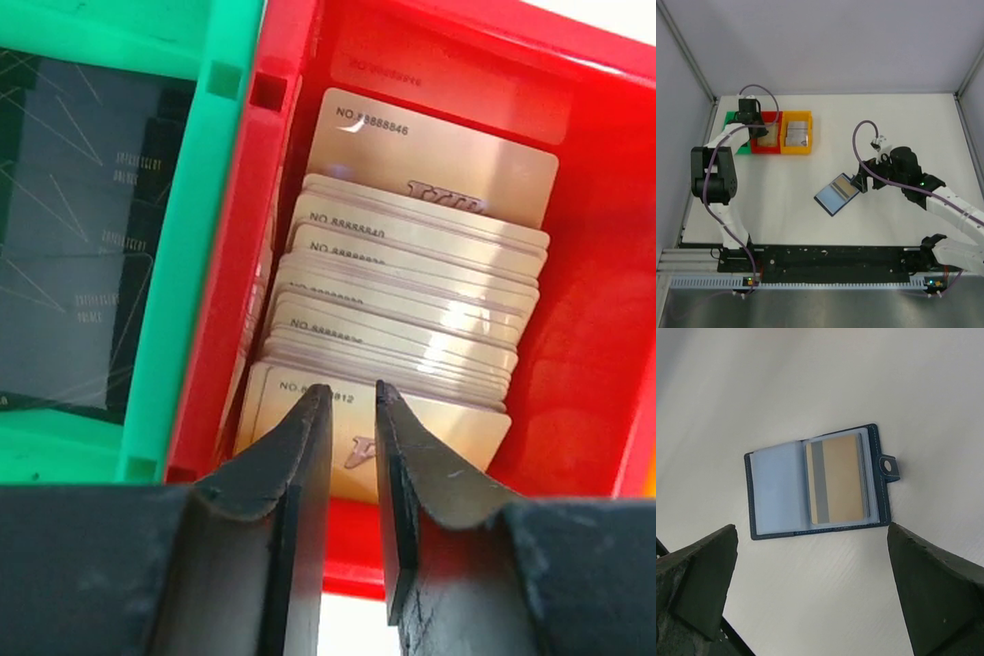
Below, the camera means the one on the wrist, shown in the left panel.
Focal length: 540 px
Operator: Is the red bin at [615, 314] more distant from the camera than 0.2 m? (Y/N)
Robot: N
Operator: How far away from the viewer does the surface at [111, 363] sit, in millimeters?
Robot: Depth: 194 mm.
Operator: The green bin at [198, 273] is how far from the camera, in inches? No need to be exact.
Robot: About 5 in from the camera.
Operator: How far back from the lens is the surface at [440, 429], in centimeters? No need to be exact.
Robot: 18 cm or so.
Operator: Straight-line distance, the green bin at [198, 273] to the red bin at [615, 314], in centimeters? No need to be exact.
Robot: Estimated: 11 cm.
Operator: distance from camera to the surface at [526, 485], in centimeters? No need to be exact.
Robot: It's 17 cm away.
